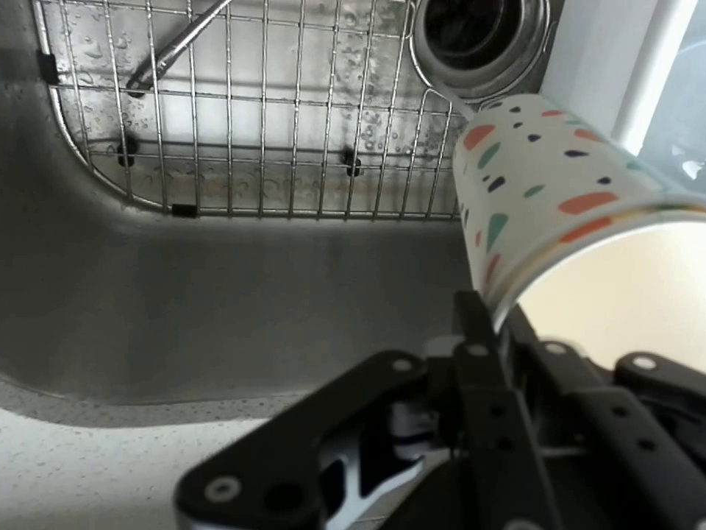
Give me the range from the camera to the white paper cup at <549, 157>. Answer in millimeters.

174 millimeters

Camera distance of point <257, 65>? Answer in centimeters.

43.8 centimeters

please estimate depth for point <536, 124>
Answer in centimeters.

19.8 centimeters

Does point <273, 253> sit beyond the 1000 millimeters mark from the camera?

No

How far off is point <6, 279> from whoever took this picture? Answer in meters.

0.344 meters

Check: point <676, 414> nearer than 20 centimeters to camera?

Yes

